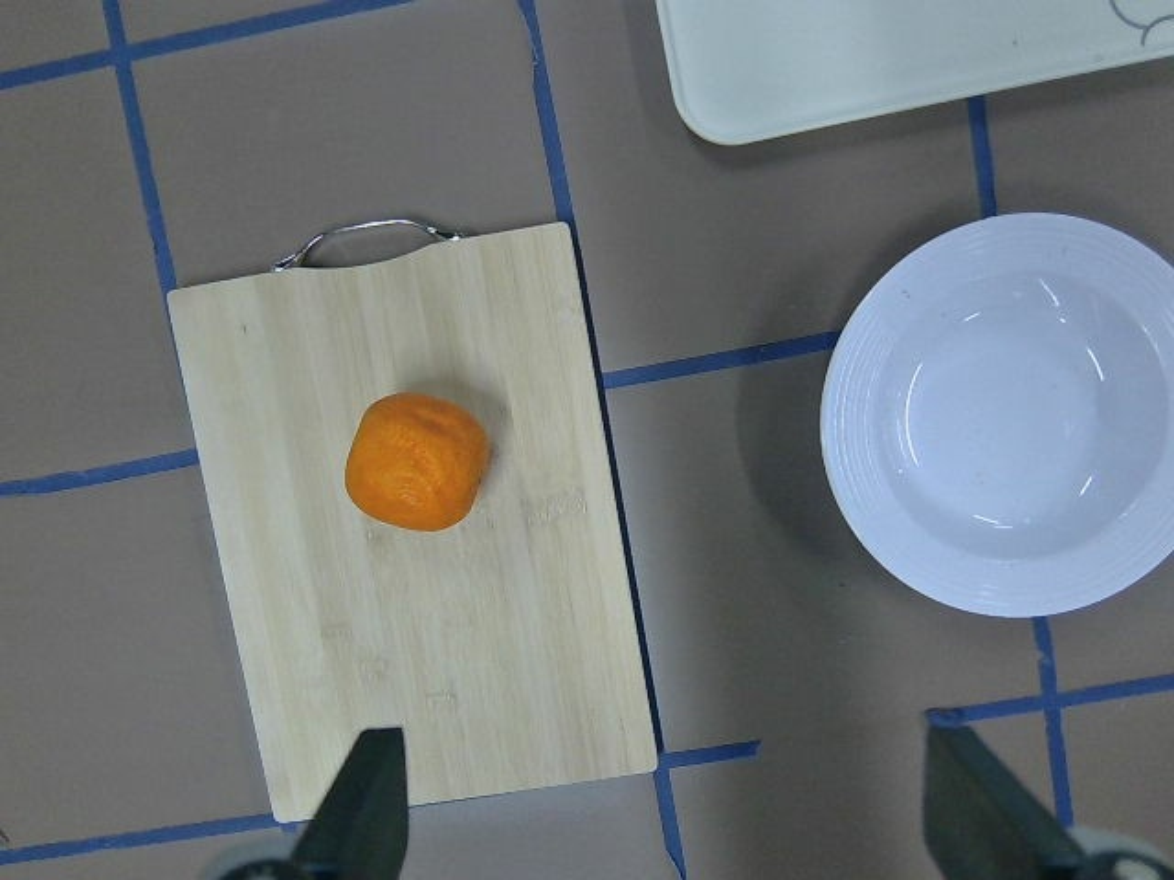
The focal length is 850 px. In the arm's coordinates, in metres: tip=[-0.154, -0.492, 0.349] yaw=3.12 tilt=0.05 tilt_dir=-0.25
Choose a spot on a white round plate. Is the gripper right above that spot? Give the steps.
White round plate: at (996, 429)
Spot straight below the gripper: (640, 482)
Error right in the image ≈ 0.208 m
Error up in the image ≈ 0.032 m
Image right, in the arm's axes = (cos(yaw), sin(yaw)) = (cos(3.12), sin(3.12)) = (-1.000, 0.022)
Image up, in the arm's axes = (-sin(yaw), cos(yaw)) = (-0.022, -1.000)
Move = error right · image right + error up · image up = 0.208 · (-1.000, 0.022) + 0.032 · (-0.022, -1.000) = (-0.209, -0.027) m
New position = tip + move = (-0.154, -0.492) + (-0.209, -0.027) = (-0.363, -0.519) m
Length of the move = √((-0.209)² + (-0.027)²) = 0.211 m
Lined up (within 0.02 m)? 0.211 ≥ 0.02, so no
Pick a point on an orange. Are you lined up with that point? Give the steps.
Orange: at (417, 459)
Spot straight below the gripper: (640, 482)
Error right in the image ≈ -0.117 m
Error up in the image ≈ 0.022 m
Image right, in the arm's axes = (cos(yaw), sin(yaw)) = (cos(3.12), sin(3.12)) = (-1.000, 0.022)
Image up, in the arm's axes = (-sin(yaw), cos(yaw)) = (-0.022, -1.000)
Move = error right · image right + error up · image up = -0.117 · (-1.000, 0.022) + 0.022 · (-0.022, -1.000) = (0.117, -0.025) m
New position = tip + move = (-0.154, -0.492) + (0.117, -0.025) = (-0.037, -0.517) m
Length of the move = √(0.117² + (-0.025)²) = 0.120 m
Lined up (within 0.02 m)? 0.120 ≥ 0.02, so no
